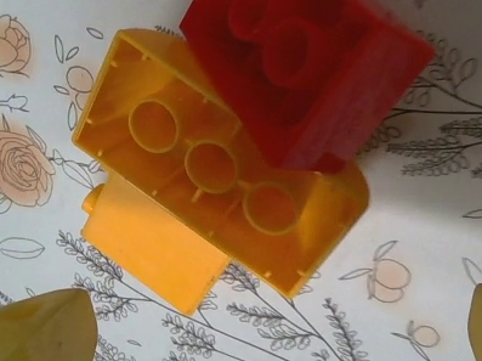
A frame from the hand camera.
### If the arm slides the red lego located at column 304, row 55 to the right in the image, does that move it toward or away from the upturned orange lego located at column 207, row 182?
away from

### To move the view from the upturned orange lego located at column 207, row 182 over to the red lego located at column 304, row 55, should the frame pan left or right?
right

